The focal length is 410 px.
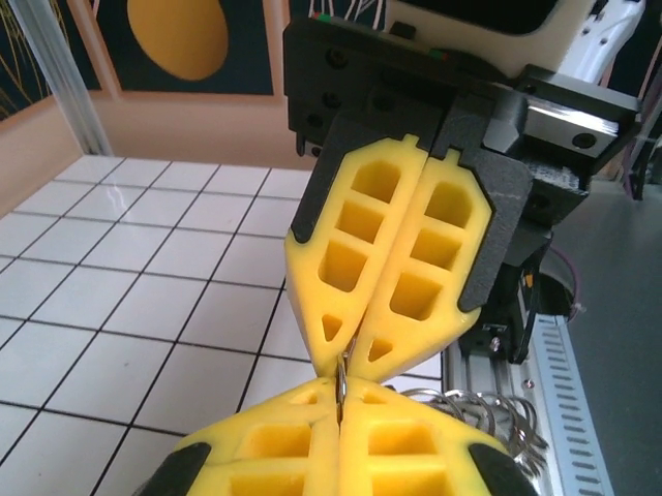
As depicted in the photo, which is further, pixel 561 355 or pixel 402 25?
pixel 561 355

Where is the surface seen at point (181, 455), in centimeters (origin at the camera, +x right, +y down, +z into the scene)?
(-2.2, 3.1, 6.1)

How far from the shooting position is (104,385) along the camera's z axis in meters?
0.43

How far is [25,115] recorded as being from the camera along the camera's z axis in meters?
0.72

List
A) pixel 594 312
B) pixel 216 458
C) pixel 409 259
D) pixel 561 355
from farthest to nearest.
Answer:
pixel 594 312, pixel 561 355, pixel 409 259, pixel 216 458

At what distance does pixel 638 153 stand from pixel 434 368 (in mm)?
510

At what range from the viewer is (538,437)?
14.80 inches

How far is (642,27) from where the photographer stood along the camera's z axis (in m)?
0.56

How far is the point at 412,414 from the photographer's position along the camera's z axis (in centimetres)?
7.3

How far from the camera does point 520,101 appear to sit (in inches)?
4.28

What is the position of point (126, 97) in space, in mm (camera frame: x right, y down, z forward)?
(-396, -299, 794)

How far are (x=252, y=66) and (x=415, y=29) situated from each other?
66.3cm

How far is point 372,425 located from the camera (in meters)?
0.07

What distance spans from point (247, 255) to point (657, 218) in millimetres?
612

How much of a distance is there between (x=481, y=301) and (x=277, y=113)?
723mm

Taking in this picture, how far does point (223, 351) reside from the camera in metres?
0.46

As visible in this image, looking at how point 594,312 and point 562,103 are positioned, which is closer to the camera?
point 562,103
